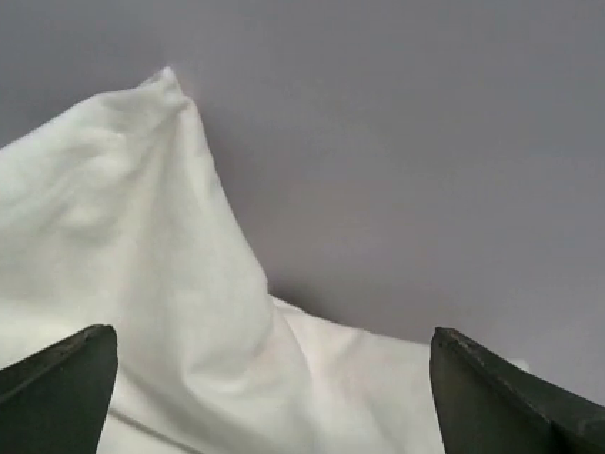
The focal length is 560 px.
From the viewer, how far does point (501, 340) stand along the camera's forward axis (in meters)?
0.266

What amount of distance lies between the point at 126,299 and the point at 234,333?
46 millimetres

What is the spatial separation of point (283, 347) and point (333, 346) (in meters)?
0.025

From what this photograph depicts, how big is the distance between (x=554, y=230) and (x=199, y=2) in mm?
149

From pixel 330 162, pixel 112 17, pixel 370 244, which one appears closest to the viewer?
pixel 112 17

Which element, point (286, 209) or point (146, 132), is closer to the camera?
point (146, 132)

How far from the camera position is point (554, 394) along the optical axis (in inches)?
3.72

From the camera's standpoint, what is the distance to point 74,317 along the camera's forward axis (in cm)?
21.4

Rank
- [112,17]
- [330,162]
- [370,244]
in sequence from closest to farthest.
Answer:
[112,17]
[330,162]
[370,244]

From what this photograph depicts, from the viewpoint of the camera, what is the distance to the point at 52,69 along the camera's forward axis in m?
0.208

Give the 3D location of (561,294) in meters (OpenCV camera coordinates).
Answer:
(0.109, 0.029, 0.236)

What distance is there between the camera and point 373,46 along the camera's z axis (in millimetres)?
177

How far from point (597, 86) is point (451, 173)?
5.3 centimetres

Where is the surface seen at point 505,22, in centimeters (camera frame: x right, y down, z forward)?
(5.7, -5.7, 16.3)

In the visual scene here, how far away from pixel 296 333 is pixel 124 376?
0.227ft

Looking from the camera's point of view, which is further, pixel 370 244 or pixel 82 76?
pixel 370 244

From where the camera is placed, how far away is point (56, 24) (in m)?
0.194

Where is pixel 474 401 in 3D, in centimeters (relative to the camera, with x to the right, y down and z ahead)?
(3.5, 3.5, 11.1)

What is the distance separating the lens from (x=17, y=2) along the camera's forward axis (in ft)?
0.624

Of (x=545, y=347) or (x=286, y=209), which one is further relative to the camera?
(x=545, y=347)

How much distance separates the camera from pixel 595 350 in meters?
0.258

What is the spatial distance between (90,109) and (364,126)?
9.6 cm

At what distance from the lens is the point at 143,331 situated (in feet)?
0.678
